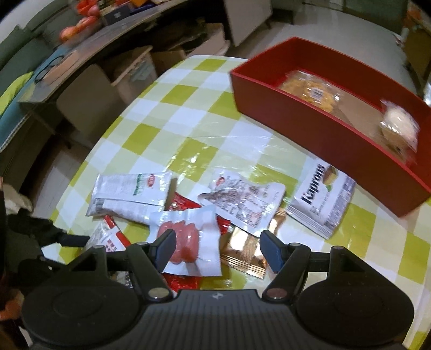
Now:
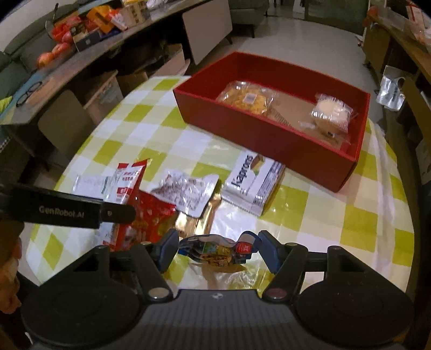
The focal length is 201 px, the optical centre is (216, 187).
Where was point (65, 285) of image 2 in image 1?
on the gripper
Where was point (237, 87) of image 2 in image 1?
[301, 78]
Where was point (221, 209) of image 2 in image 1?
[285, 227]
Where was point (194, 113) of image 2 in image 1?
[252, 102]
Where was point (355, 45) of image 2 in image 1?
[393, 44]
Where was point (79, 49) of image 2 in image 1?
[108, 22]
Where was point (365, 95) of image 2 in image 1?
[429, 111]
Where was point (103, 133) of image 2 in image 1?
[135, 115]
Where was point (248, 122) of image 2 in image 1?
[327, 126]
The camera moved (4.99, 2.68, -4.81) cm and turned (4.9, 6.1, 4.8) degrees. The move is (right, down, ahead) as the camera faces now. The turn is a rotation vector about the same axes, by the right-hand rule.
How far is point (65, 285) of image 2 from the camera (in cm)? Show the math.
Same point in image 1: it moves with the camera, so can't triangulate
Depth ≈ 4.8 cm
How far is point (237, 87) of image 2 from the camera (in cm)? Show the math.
Same point in image 1: (301, 78)
Lens distortion: too large to triangulate
Depth ≈ 32.5 cm
